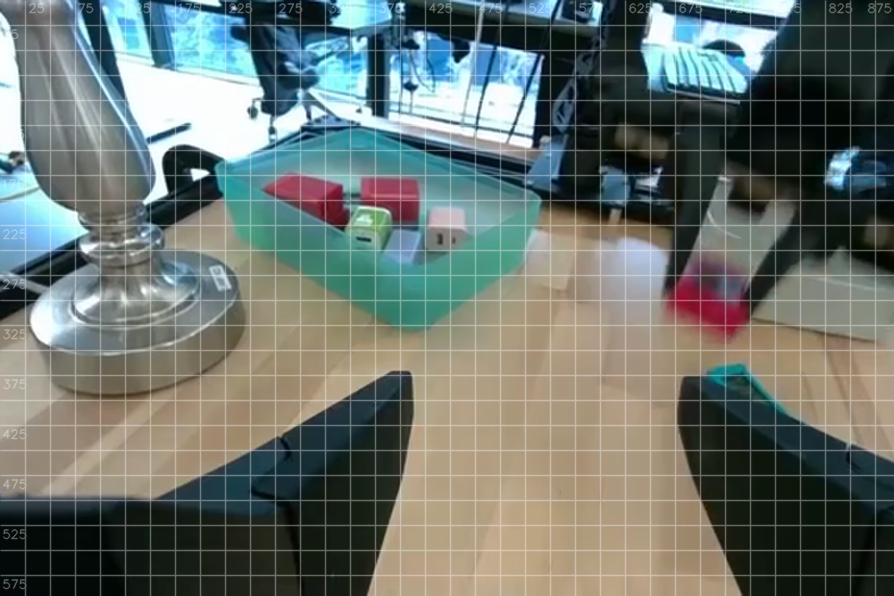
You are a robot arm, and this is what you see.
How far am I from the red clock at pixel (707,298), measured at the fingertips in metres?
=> 0.166 m.
